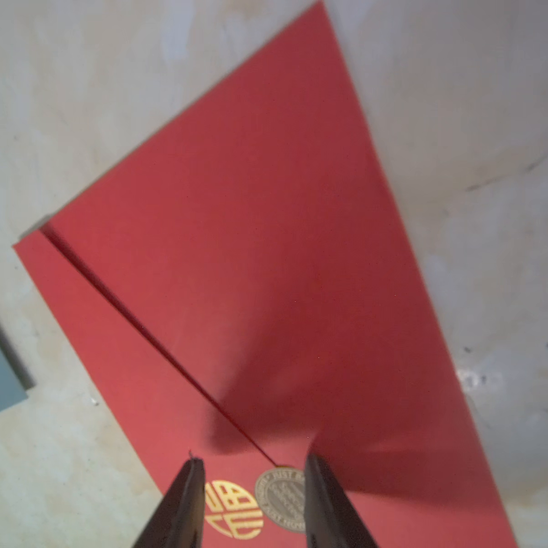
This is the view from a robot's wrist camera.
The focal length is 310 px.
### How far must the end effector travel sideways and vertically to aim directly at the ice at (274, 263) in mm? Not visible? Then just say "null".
null

### Find a gold character and give the pixel. Not visible? Then just say "null".
(231, 514)

### Distance and direction, both horizontal and vertical, from the gripper's aim to the round gold seal at (281, 497) in mm? Not visible? Then just say "null".
8 to the right, 14 down

